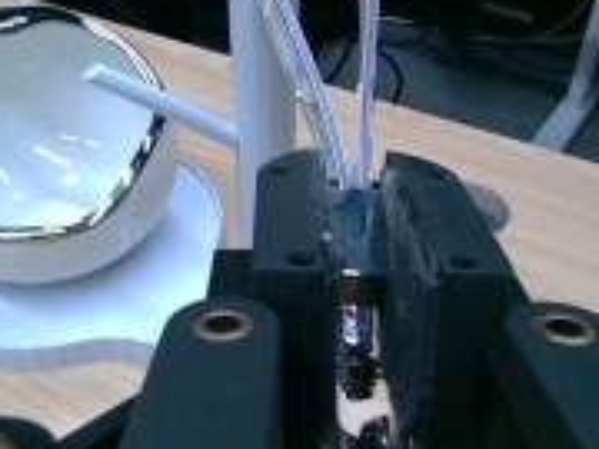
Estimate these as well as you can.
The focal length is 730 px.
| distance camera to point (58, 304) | 34.8 cm |
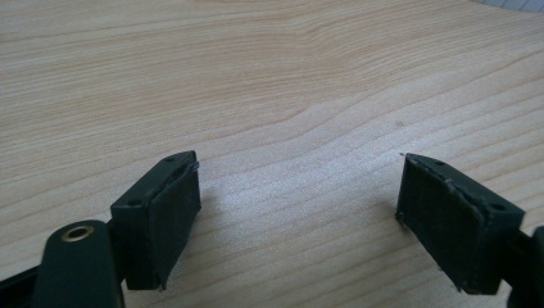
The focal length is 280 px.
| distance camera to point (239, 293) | 9.5 cm |
